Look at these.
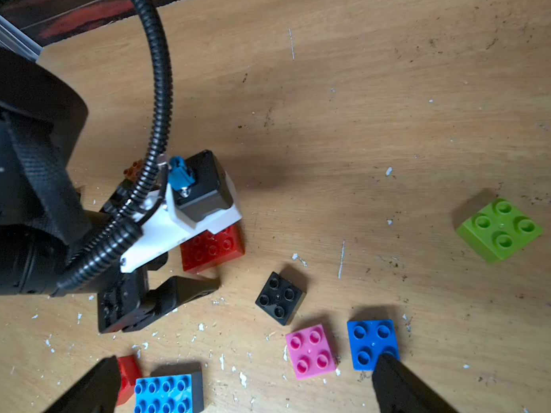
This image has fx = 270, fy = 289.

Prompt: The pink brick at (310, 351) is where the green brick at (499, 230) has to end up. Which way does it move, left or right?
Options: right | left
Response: left

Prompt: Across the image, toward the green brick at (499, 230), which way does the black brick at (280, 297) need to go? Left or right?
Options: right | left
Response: right

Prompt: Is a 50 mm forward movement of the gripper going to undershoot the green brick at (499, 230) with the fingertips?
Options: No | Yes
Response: Yes

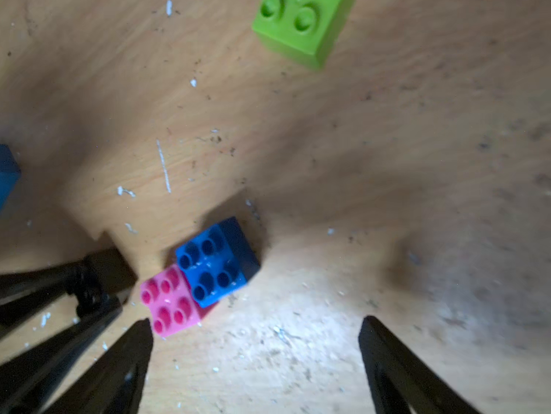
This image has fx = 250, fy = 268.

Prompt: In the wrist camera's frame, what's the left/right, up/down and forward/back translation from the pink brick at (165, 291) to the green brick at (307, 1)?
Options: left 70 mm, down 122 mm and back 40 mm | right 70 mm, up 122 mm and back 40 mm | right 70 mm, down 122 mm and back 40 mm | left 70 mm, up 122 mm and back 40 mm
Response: right 70 mm, up 122 mm and back 40 mm

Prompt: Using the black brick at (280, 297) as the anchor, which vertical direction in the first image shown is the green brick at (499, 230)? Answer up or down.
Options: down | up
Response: up

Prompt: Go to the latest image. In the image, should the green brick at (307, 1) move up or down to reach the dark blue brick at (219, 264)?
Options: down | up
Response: down

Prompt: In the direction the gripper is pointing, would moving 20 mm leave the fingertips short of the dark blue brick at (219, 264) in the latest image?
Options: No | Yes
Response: Yes

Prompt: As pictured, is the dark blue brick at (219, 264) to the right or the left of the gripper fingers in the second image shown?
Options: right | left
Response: left

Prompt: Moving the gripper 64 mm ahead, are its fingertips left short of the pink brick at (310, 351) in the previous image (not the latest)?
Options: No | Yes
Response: Yes

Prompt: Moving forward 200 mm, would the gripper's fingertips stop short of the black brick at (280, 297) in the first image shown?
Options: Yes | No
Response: No

